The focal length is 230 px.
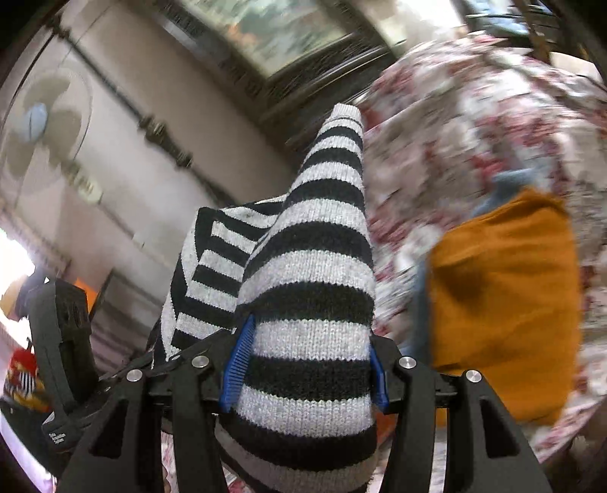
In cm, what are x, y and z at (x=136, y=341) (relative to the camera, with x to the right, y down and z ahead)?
(-109.9, 54.6, 116.6)

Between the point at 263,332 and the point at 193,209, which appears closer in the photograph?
the point at 263,332

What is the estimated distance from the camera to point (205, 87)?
0.680 m

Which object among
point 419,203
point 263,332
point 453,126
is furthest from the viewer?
point 419,203

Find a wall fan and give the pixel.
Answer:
[38,125]

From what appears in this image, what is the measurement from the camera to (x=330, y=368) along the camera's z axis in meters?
0.074

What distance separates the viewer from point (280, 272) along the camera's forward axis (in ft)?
0.319

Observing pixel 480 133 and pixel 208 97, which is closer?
pixel 480 133

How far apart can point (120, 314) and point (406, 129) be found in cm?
158.8

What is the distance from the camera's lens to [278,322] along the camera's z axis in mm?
88

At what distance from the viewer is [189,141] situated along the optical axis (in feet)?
2.539

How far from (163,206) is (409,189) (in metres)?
0.928

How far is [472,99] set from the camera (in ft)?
0.734

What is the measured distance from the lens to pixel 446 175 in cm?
29.7

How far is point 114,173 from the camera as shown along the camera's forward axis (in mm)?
686

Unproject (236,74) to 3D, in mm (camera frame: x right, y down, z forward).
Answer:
(-210, -564, 530)

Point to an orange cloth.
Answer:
(505, 296)

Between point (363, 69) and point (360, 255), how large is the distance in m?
0.831

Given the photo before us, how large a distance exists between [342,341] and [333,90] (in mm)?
794
